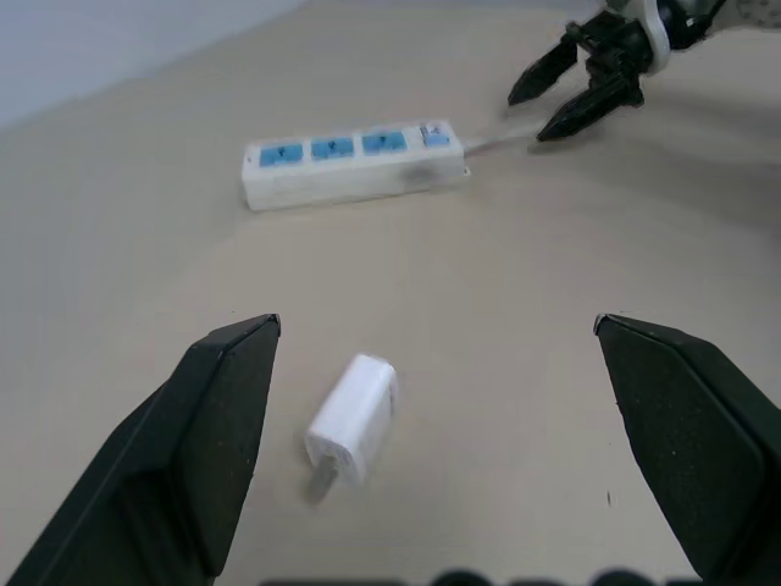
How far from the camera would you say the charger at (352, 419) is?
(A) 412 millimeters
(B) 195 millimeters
B

